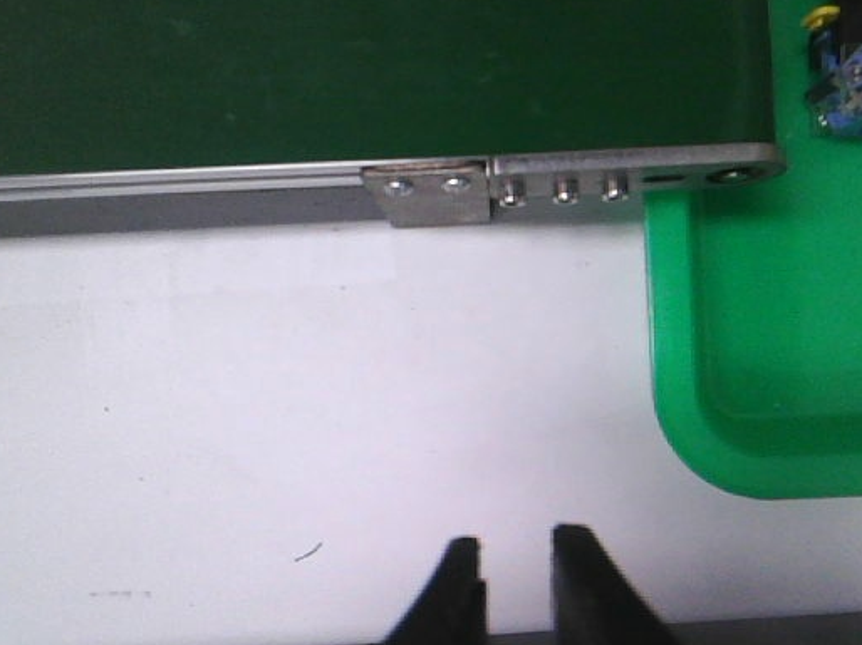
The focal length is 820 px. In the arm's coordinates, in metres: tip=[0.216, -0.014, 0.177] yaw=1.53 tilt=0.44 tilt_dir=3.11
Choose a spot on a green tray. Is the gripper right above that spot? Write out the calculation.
Green tray: pixel (856, 305)
Where the gripper would land: (532, 503)
Gap right in the picture ≈ 0.113 m
Gap up in the picture ≈ 0.067 m
Picture right, in the arm's axes = (cos(yaw), sin(yaw)) = (cos(1.53), sin(1.53)) = (0.041, 0.999)
Picture up, in the arm's axes = (-sin(yaw), cos(yaw)) = (-0.999, 0.041)
Move = gap right × picture right + gap up × picture up = 0.113 × (0.041, 0.999) + 0.067 × (-0.999, 0.041) = (-0.062, 0.116) m
Goal = tip + move = (0.216, -0.014) + (-0.062, 0.116) = (0.154, 0.102) m
Length of the move = √((-0.062)² + 0.116²) = 0.132 m
Lined up (within 0.02 m)? 0.132 ≥ 0.02, so no
